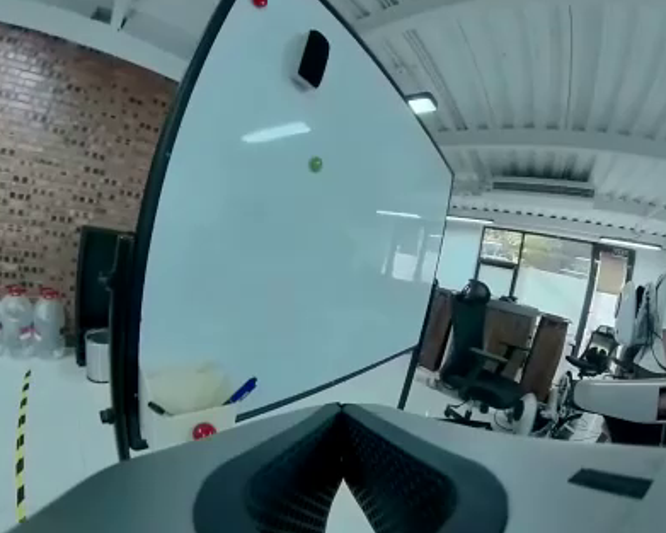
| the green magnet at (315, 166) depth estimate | 52.0 cm |
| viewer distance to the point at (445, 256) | 448.8 cm |
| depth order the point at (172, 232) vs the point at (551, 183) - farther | the point at (551, 183) |
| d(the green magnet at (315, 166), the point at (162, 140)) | 29.7 cm |
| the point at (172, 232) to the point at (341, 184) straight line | 38.4 cm |
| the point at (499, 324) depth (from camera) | 206.1 cm |
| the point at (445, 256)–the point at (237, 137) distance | 466.9 cm |
